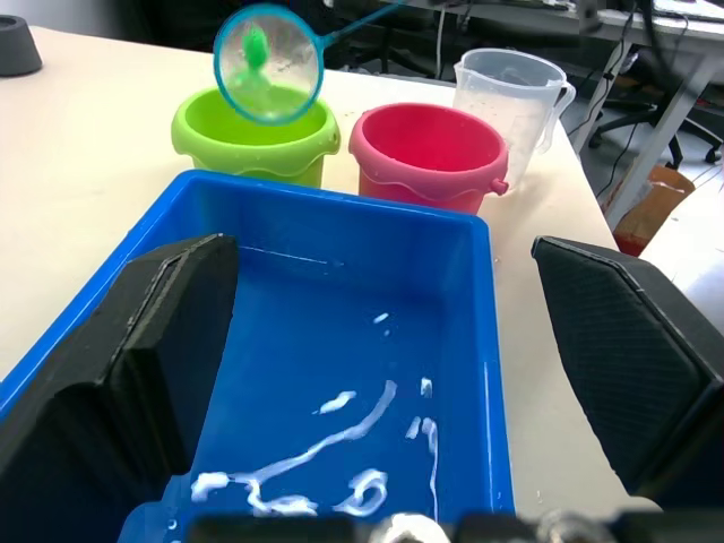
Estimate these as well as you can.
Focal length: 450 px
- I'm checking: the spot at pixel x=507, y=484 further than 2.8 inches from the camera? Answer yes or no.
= Yes.
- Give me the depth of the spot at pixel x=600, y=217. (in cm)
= 43.4
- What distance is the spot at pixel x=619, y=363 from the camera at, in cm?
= 7.0
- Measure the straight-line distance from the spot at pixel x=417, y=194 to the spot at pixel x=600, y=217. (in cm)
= 25.5
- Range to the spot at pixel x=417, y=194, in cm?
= 27.6
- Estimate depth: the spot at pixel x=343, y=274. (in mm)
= 301
